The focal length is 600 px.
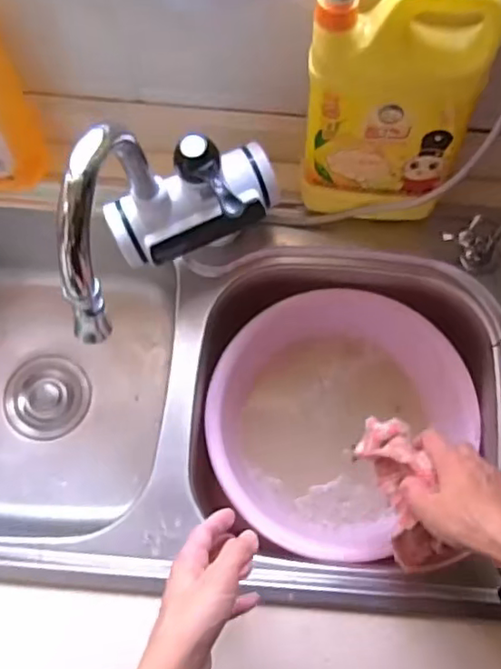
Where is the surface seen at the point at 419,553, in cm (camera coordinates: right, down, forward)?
(15.3, 19.7, 53.0)

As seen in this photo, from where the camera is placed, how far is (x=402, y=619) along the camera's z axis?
0.543m

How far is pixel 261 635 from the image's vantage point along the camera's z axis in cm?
54.4

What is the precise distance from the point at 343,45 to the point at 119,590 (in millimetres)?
516

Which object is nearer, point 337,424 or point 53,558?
point 53,558

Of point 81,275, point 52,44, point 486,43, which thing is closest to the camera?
point 81,275

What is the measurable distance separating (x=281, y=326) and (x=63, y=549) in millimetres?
393

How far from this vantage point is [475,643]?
0.531m

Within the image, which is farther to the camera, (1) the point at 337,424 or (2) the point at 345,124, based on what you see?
(1) the point at 337,424

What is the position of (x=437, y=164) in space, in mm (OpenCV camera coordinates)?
(178, -160, 572)

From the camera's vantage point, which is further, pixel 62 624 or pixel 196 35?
pixel 196 35

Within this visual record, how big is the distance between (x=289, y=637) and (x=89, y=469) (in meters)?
0.352

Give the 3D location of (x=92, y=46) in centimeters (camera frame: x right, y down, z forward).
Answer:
(-15.6, -28.3, 61.8)

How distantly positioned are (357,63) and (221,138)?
0.224 meters

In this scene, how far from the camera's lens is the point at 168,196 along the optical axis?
0.566 m

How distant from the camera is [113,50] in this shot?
62.5 centimetres

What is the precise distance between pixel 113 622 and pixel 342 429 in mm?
325

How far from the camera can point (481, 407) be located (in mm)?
643

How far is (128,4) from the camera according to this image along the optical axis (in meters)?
0.605

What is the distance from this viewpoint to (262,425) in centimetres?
75.6

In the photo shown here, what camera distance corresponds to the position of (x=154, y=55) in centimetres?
63.6

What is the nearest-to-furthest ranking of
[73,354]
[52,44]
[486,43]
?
1. [486,43]
2. [52,44]
3. [73,354]

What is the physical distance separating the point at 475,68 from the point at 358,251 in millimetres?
235
